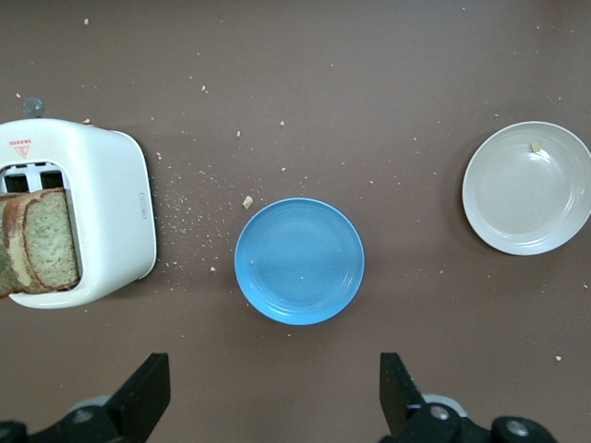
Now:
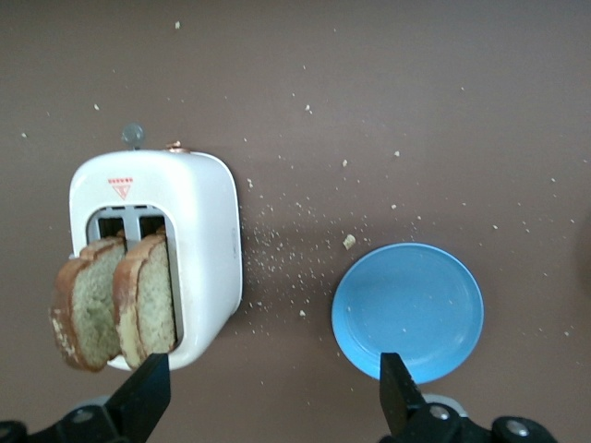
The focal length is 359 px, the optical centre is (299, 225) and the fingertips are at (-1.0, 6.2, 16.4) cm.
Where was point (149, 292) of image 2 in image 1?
[43, 228]
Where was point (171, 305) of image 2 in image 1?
[71, 247]
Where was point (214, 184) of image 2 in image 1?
[113, 148]
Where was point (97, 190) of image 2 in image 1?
[1, 152]
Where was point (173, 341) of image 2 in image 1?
[74, 278]
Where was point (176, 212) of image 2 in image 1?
[71, 167]
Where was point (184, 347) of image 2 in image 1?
[84, 283]
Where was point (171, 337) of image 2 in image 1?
[72, 274]
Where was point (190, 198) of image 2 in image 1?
[82, 155]
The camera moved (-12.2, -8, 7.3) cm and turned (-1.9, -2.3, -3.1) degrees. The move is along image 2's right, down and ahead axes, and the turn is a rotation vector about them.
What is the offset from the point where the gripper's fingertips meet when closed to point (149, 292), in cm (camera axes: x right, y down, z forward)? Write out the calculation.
Same point in image 1: (43, 228)
Lens distortion: small
With the camera's turn undone = (43, 228) rotated by (1.9, 2.3, 3.1) degrees = (64, 203)
Parallax in y = 203 - 292 = -89 px
Pixels from centre = 203 - 225 = -22 px
Depth = (focal length * move down - pixels from centre * move ahead) / parallax = (359 * (-8) - (-22) * 7.3) / (-89) = (-2872 - (-160.6)) / (-89) = -2711.4 / (-89) = 30.5 cm
Right of the camera = (x - centre x) * depth / focal length = (149 - 299) * 30.5 / 359 = -12.7 cm
Down from the camera = (y - centre y) * depth / focal length = (292 - 225) * 30.5 / 359 = 5.7 cm
From the fingertips = (right, down, depth) - fingertips = (-12.7, 5.7, 30.5) - (-1.0, 6.2, 16.4) = (-11.7, -0.5, 14.1) cm
Would the fingertips close on that exact spot? no
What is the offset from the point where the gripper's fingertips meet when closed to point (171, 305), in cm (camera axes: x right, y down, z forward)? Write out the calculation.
Same point in image 1: (71, 247)
Lens distortion: small
With the camera's turn undone = (71, 247) rotated by (1.9, 2.3, 3.1) degrees = (90, 223)
Parallax in y = 223 - 305 = -82 px
Pixels from centre = 223 - 225 = -2 px
Depth = (focal length * move down - pixels from centre * move ahead) / parallax = (359 * (-8) - (-2) * 7.3) / (-82) = (-2872 - (-14.6)) / (-82) = -2857.4 / (-82) = 34.8 cm
Right of the camera = (x - centre x) * depth / focal length = (171 - 299) * 34.8 / 359 = -12.4 cm
Down from the camera = (y - centre y) * depth / focal length = (305 - 225) * 34.8 / 359 = 7.8 cm
From the fingertips = (right, down, depth) - fingertips = (-12.4, 7.8, 34.8) - (-1.0, 6.2, 16.4) = (-11.4, 1.6, 18.4) cm
Would the fingertips close on that exact spot? no
